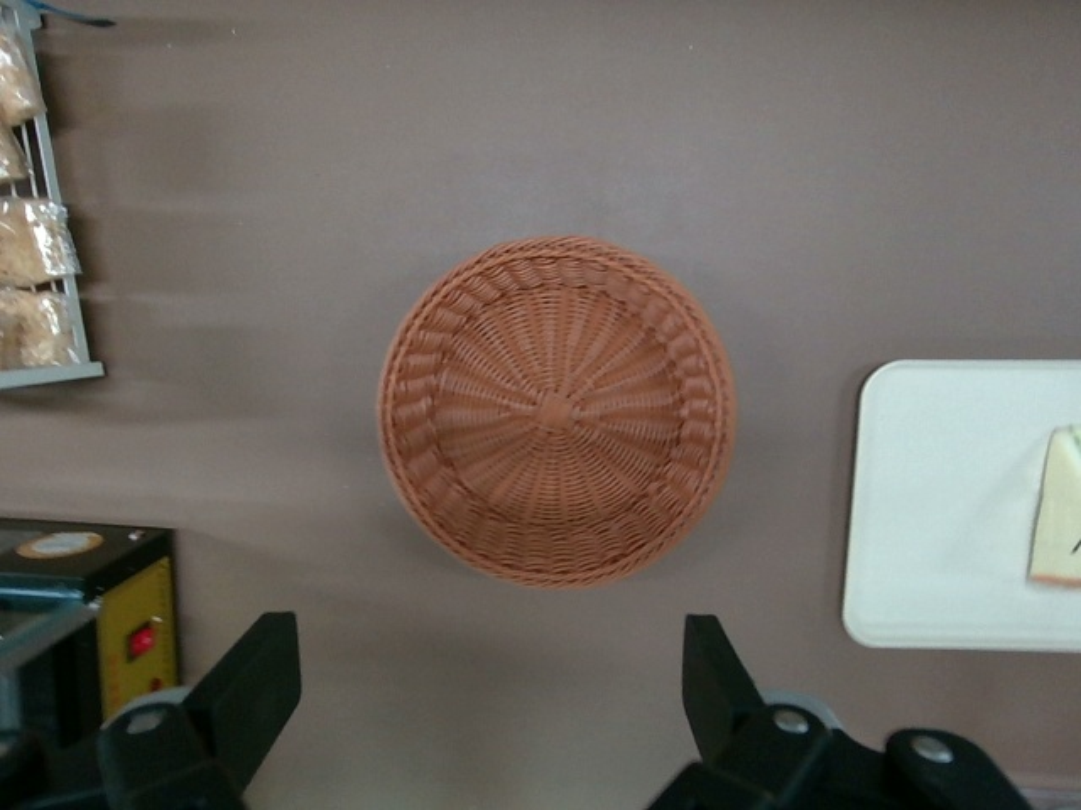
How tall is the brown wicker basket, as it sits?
Approx. 0.061 metres.
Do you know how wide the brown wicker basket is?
Approx. 0.290 metres.
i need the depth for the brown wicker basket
Approx. 0.581 metres.
